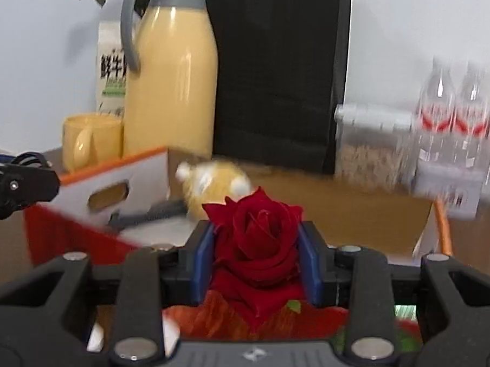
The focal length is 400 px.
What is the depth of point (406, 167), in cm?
58.6
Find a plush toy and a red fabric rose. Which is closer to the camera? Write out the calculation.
Plush toy: pixel (214, 180), depth: about 33.2 cm
Red fabric rose: pixel (256, 273), depth: about 12.3 cm
Compare the depths: 12.3 < 33.2
Closer to the camera: red fabric rose
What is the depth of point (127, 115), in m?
0.581
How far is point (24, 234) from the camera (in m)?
0.363
